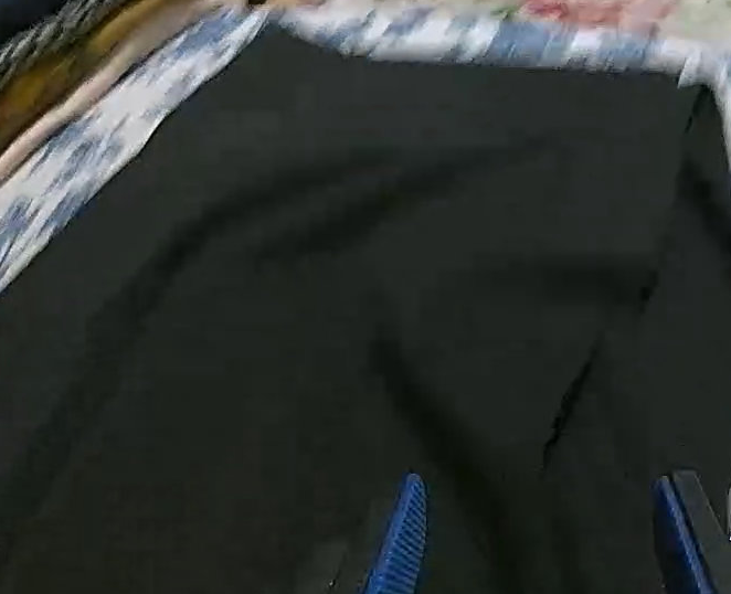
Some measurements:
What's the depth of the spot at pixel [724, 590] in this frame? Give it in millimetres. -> 76
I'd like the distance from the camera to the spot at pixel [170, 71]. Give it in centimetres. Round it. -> 38
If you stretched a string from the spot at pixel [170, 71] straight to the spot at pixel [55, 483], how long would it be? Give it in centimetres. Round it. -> 27
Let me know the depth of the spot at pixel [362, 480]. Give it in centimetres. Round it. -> 16
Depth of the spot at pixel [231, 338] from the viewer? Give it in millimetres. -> 204
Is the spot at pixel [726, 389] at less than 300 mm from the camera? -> yes
